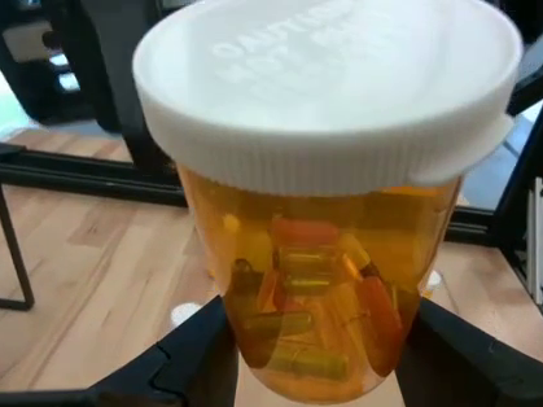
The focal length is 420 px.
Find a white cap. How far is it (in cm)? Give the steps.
Position in the image: (314, 97)
Opposite edges: (140, 97), (508, 97)
Size in the image = 508 - 140 = 368 px
Real size ≈ 4.3 cm
Distance from the camera = focal length × real size / size in the image = 420 × 4.3 / 368 = 4.9 cm
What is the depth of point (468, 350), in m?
0.071
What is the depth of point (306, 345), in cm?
7.4
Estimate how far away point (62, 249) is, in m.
0.462
